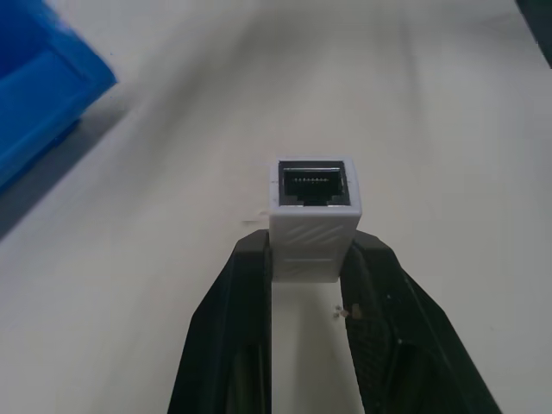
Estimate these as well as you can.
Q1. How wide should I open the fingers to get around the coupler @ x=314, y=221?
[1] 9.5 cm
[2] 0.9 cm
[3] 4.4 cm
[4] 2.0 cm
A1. 4

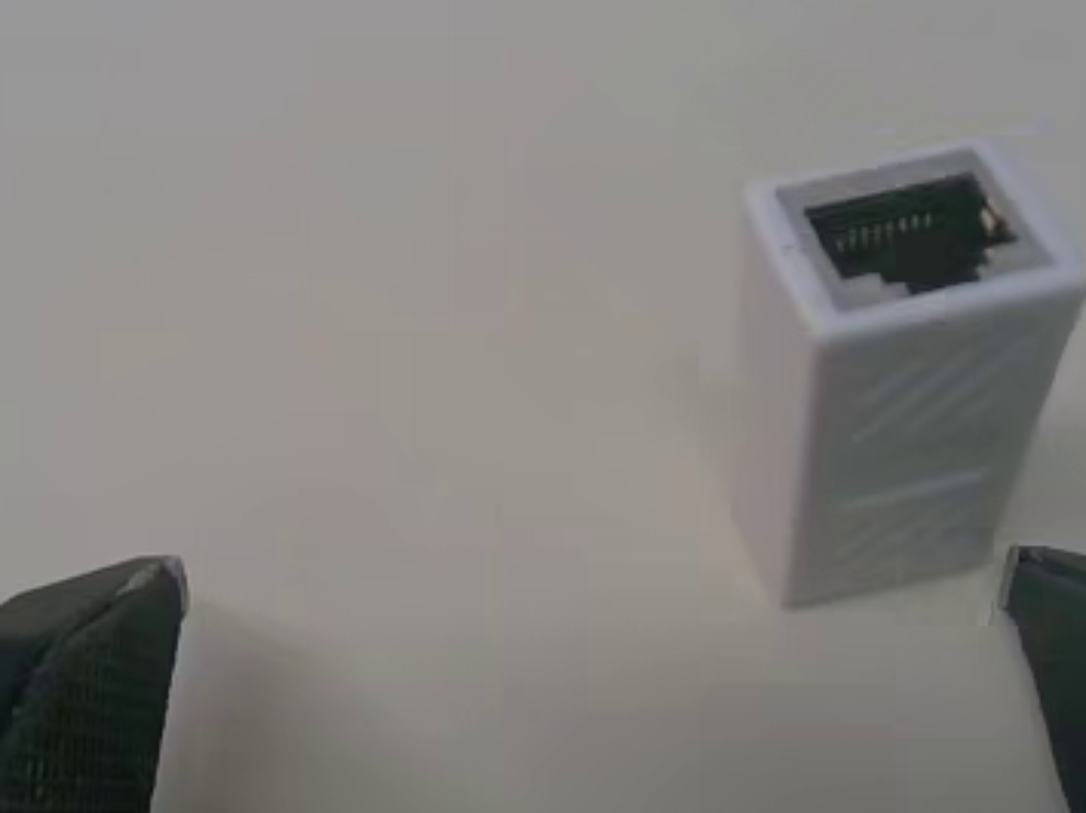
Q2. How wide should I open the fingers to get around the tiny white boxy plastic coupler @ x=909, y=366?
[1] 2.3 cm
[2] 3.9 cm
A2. 1

